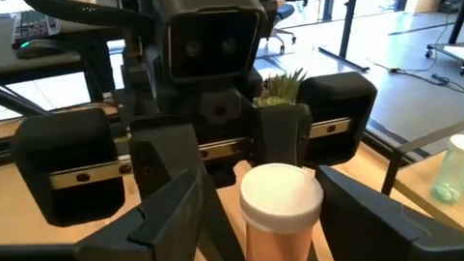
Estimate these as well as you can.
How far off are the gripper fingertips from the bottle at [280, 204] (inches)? 0.6 inches.
